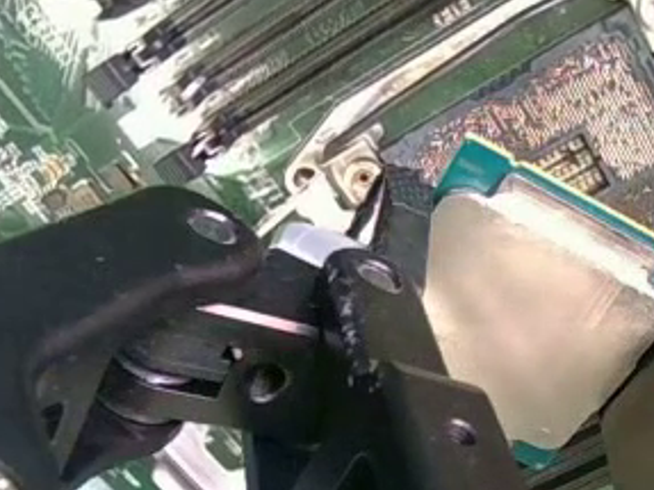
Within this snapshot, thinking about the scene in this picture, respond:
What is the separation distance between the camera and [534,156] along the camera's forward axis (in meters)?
0.193

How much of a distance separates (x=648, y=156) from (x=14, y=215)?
0.141 meters

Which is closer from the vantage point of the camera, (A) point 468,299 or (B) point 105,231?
(B) point 105,231

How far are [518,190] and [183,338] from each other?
0.058 m

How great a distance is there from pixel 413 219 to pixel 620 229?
3.2 cm

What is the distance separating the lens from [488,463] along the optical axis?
81 mm

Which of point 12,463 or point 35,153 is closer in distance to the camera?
point 12,463

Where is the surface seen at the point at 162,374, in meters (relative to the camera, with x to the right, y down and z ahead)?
(-0.018, 0.015, 0.103)

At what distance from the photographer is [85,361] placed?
3.38 inches

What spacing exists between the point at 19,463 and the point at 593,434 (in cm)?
18.0

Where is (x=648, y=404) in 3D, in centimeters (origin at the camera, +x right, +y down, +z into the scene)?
(5.0, 2.5, 13.5)

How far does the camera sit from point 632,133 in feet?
0.616

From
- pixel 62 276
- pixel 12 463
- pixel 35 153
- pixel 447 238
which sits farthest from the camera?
pixel 35 153

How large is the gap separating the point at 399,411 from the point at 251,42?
0.400 feet

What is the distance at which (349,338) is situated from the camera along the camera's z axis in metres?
0.099

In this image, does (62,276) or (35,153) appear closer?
(62,276)

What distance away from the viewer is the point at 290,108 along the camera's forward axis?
197 millimetres

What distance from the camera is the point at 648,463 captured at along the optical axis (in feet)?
0.416

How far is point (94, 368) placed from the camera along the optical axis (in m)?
0.089

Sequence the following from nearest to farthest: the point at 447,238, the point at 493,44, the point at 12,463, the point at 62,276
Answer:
the point at 12,463
the point at 62,276
the point at 447,238
the point at 493,44

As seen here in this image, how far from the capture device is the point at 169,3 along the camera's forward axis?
18.9 cm

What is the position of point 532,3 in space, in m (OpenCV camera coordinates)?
(0.041, -0.048, 0.182)

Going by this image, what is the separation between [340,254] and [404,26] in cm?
8.5
